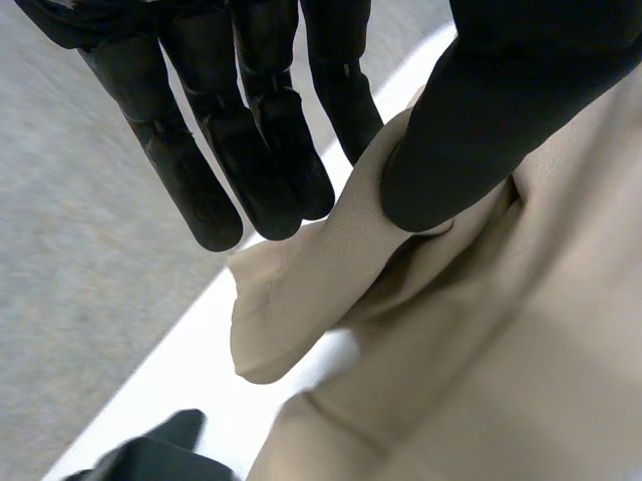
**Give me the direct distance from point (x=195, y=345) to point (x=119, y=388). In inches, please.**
6.3

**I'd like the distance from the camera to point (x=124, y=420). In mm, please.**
452

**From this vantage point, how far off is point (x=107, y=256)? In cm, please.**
53.0

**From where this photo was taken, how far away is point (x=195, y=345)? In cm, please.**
47.2

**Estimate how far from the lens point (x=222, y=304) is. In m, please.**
0.511

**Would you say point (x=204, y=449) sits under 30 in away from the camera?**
Yep.

